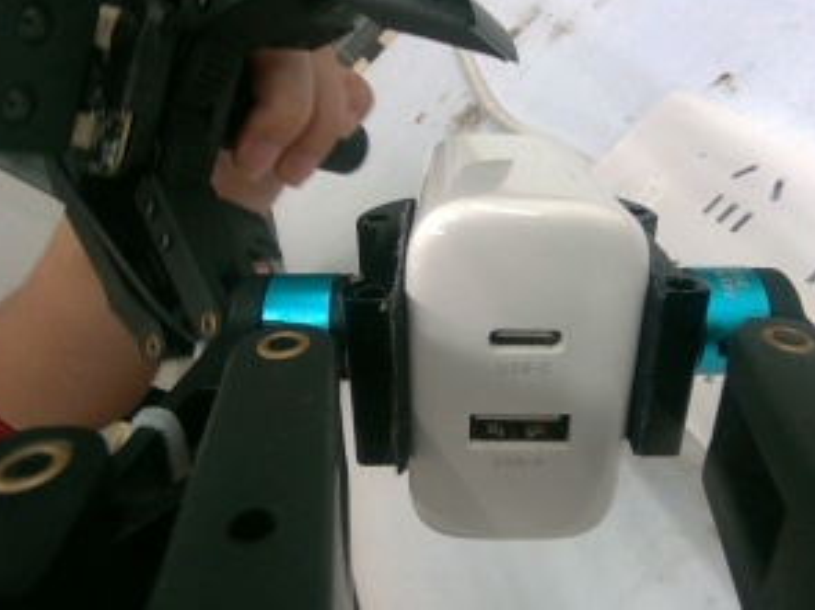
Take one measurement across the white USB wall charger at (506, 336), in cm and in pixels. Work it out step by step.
Physical size: about 3.3 cm
Edge pixels: (409, 335), (635, 338)
Size in pixels = sqrt((635 - 409)^2 + (338 - 335)^2) = 226 px
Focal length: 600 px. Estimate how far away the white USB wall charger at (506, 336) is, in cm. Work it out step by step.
Distance = focal length * physical size / size in pixels = 600 * 3.3 / 226 = 8.8 cm
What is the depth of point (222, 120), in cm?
17.6
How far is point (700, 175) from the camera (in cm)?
19.9
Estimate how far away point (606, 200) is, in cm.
8.5
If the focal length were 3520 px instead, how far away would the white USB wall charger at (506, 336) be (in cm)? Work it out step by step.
Distance = focal length * physical size / size in pixels = 3520 * 3.3 / 226 = 51.4 cm
